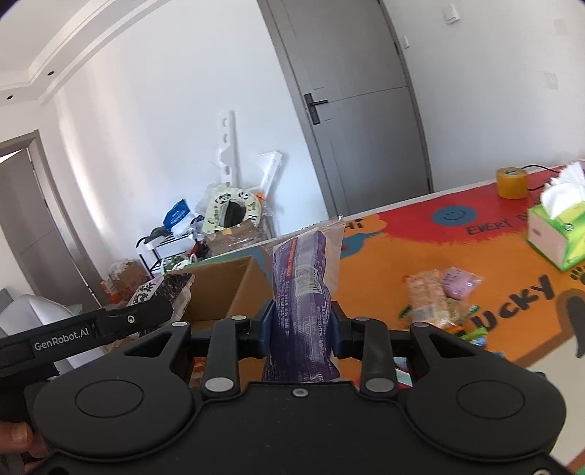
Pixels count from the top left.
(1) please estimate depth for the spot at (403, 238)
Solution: 46.2 cm
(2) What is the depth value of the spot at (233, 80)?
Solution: 163.9 cm
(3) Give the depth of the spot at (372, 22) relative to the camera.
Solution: 141.8 cm
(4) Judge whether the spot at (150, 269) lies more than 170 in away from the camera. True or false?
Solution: false
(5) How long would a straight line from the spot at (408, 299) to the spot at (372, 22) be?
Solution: 198.1 cm
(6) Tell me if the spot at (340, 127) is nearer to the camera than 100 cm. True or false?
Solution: false
